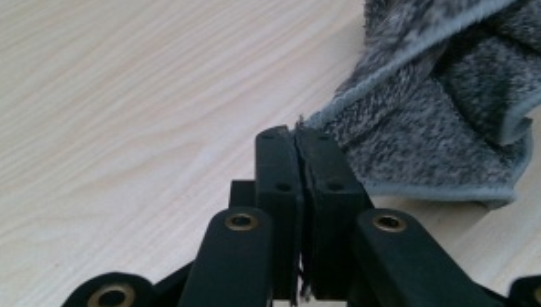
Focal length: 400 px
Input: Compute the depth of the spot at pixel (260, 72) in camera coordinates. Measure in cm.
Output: Approx. 23.2 cm
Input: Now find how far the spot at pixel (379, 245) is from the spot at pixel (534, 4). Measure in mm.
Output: Approx. 143 mm
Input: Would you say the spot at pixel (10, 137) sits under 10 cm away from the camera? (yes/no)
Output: No
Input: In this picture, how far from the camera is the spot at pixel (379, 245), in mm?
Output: Approx. 70 mm
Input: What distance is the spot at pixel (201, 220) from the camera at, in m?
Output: Approx. 0.181 m
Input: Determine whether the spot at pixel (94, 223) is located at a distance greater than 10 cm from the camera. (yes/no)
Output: Yes
